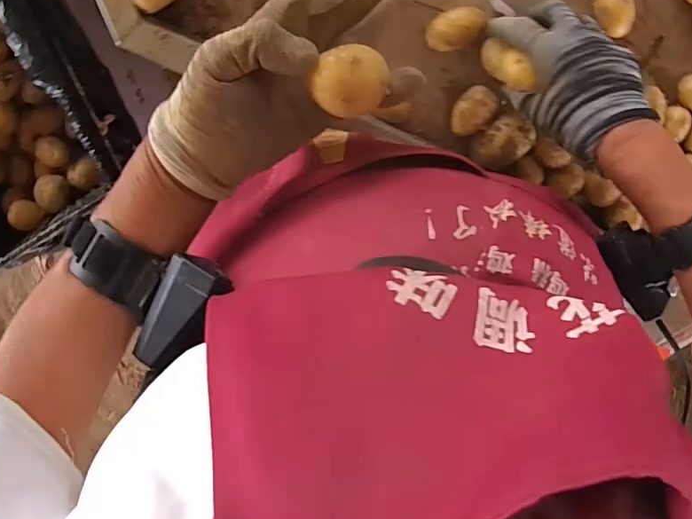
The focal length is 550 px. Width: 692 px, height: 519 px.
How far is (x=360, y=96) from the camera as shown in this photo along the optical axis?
274 millimetres

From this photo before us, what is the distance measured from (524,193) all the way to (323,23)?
157 millimetres

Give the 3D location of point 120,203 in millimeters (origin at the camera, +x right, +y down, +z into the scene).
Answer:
(-130, -29, 294)

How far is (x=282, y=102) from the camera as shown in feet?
0.98

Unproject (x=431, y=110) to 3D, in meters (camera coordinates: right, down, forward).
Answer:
(0.072, -0.125, 0.443)

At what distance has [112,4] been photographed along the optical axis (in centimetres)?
34.7

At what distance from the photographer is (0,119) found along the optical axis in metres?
0.57

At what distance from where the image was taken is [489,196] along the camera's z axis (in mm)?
298

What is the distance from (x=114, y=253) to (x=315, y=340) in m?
0.16

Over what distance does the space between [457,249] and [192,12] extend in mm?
285

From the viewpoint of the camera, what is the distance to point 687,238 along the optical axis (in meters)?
0.30

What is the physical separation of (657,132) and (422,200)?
6.98 inches

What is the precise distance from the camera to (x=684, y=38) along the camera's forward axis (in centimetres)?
43.7

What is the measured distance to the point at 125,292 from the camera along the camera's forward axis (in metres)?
0.30

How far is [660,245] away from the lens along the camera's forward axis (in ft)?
1.03

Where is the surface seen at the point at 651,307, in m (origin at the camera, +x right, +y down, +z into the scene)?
(0.212, 0.039, 0.337)
